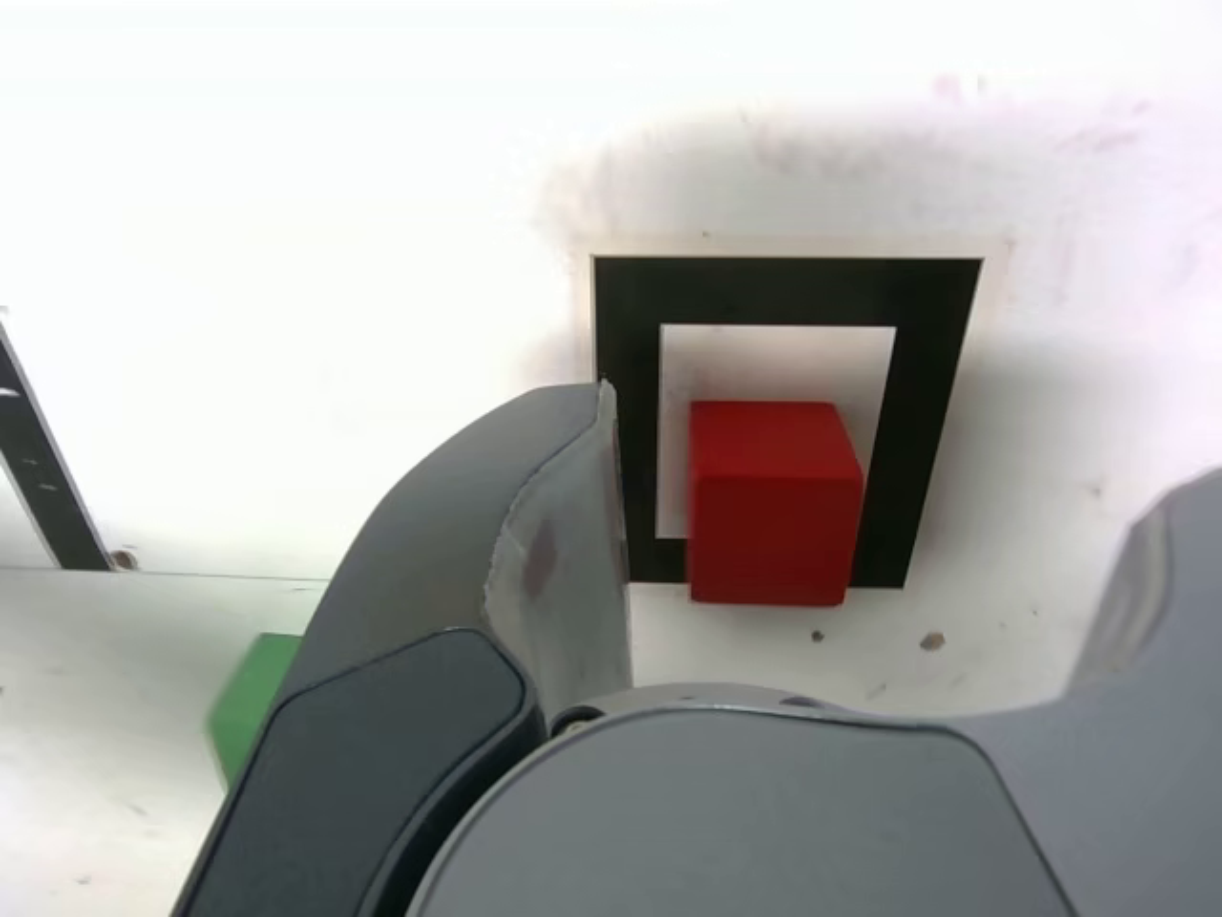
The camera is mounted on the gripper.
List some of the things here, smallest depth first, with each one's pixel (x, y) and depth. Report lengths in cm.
- red cube: [776, 488], 17.6 cm
- green cube: [241, 707], 23.8 cm

